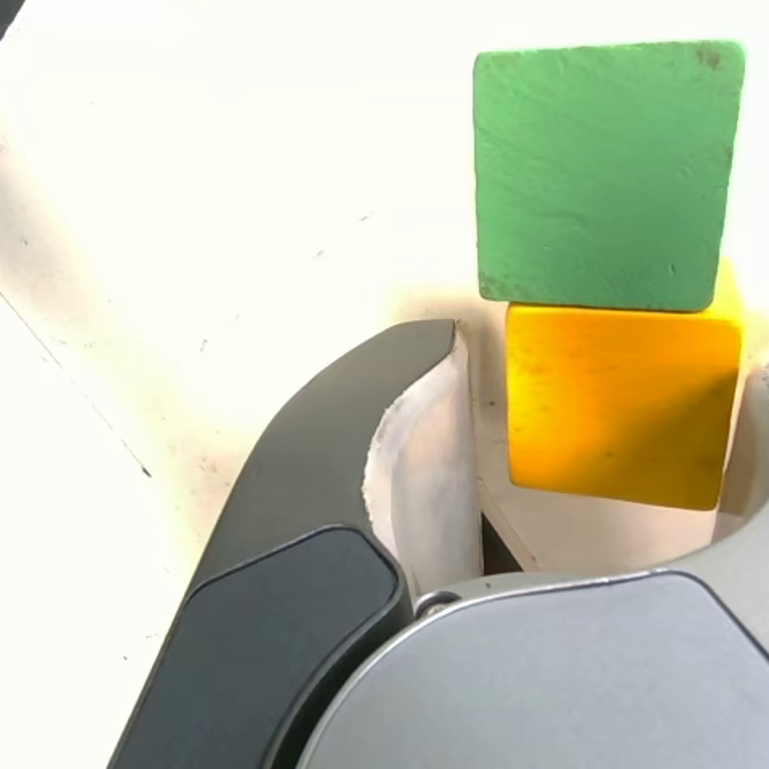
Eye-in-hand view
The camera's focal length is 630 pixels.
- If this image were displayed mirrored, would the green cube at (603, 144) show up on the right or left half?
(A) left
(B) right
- A
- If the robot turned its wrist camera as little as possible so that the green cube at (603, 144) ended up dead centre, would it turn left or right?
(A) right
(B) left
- A
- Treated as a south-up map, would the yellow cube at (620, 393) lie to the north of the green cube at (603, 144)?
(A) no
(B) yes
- B
